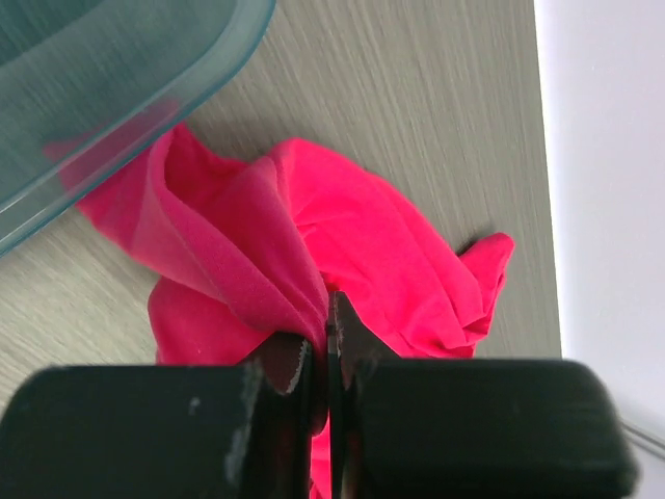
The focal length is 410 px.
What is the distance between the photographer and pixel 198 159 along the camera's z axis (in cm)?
23.9

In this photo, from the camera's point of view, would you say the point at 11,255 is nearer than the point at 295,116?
Yes

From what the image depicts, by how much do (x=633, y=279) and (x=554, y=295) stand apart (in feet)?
0.406

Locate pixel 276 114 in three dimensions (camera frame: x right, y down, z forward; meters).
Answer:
(-0.039, -0.093, 0.278)

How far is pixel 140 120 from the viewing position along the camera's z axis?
16.3 centimetres

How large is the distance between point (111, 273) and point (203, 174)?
3.16 inches

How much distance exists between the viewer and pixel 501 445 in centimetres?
3.0

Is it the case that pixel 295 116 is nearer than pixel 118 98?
No

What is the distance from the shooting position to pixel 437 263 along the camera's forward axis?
396 millimetres

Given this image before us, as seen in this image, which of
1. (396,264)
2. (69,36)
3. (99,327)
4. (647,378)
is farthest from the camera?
(647,378)

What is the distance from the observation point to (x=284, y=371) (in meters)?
0.078

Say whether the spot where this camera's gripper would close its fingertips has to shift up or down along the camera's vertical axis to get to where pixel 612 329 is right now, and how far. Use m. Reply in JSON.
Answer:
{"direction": "down", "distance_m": 0.112}

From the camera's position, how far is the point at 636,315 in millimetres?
623

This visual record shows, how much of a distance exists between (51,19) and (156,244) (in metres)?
0.124

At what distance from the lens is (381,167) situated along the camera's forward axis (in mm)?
354

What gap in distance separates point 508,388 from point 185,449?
1.02 inches

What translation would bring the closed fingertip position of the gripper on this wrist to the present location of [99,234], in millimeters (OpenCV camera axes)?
(-130, -28, 80)

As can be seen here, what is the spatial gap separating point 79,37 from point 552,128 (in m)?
0.512

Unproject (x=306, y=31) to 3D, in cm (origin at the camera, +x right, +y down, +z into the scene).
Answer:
(-1.9, -14.9, 27.4)

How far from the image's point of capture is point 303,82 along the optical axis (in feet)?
0.933

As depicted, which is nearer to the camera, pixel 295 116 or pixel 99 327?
pixel 99 327

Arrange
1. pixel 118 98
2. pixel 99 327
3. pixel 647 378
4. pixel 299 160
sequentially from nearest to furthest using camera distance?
1. pixel 118 98
2. pixel 99 327
3. pixel 299 160
4. pixel 647 378

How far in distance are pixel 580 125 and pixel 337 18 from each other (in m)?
0.357

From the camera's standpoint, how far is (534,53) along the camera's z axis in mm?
451

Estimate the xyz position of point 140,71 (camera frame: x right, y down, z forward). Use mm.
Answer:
(-105, -99, 221)

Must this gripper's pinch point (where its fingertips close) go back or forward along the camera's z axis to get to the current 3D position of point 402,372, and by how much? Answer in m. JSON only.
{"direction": "back", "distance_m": 0.114}

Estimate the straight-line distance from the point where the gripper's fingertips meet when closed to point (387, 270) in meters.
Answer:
0.222
